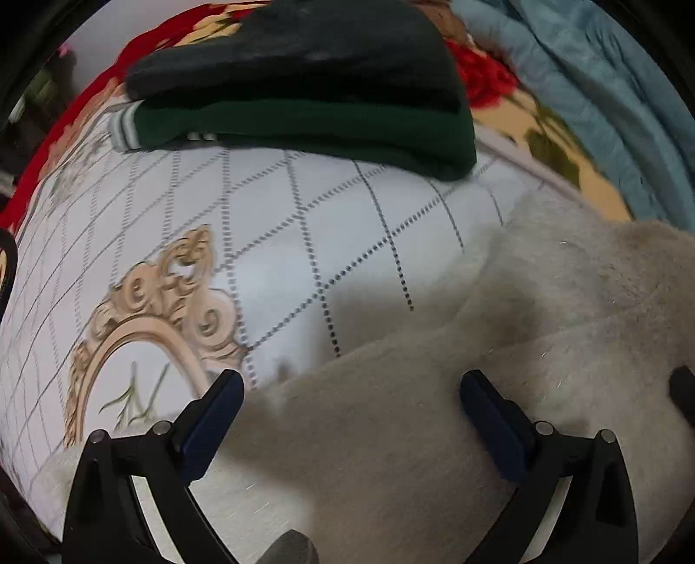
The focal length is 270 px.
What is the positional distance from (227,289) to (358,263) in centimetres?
8.5

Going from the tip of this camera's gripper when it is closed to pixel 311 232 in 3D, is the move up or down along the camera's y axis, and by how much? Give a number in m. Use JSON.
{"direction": "up", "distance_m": 0.074}

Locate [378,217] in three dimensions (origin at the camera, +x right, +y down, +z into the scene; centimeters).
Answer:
(2.0, -5.1, 17.7)

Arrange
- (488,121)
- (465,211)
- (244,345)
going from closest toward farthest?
1. (244,345)
2. (465,211)
3. (488,121)

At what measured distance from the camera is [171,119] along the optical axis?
0.537 ft

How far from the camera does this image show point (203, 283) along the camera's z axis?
0.516 feet

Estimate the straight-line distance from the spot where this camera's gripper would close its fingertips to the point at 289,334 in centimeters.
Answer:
4.1

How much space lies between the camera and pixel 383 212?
0.178 metres

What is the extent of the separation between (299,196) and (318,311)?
3.36 inches

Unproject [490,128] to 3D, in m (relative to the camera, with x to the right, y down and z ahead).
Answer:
(0.164, -0.191, 0.235)

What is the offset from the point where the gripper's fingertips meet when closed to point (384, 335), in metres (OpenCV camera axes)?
(0.021, -0.009, 0.024)

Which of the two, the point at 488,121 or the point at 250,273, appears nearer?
the point at 250,273

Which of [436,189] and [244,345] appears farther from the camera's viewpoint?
[436,189]

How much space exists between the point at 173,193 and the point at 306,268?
141 mm

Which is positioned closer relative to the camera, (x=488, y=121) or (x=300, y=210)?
(x=300, y=210)

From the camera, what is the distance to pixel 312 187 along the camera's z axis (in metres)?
0.182

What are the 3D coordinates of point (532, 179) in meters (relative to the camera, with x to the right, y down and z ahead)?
(0.190, -0.117, 0.210)

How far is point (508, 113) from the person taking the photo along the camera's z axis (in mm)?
253

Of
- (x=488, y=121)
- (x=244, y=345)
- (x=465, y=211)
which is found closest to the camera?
(x=244, y=345)

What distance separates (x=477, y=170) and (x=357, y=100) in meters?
0.122

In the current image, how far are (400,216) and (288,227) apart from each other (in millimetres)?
78

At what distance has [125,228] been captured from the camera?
0.551 ft

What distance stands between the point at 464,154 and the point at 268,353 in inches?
8.12

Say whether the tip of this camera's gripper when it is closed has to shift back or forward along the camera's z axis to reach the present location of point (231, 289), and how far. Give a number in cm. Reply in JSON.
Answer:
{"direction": "forward", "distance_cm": 2.6}

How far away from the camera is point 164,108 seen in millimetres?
155

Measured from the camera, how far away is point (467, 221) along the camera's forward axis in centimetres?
18.2

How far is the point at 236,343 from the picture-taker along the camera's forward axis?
0.483 ft
